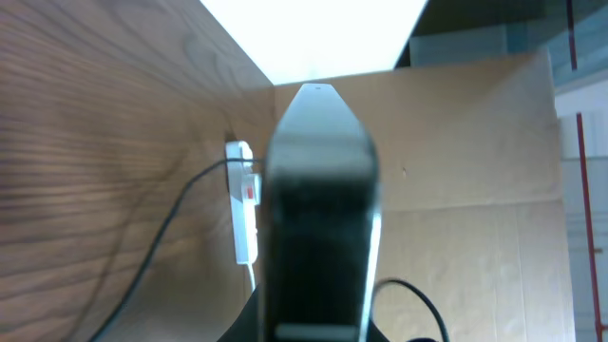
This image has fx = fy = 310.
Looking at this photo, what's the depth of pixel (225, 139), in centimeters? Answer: 51.5 centimeters
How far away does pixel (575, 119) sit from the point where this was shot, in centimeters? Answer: 256.6 centimeters
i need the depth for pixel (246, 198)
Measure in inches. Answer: 19.3 inches
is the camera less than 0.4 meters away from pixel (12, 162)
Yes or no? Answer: yes
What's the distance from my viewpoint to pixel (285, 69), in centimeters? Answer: 80.9 centimeters
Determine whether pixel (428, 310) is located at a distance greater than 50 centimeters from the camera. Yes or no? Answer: yes
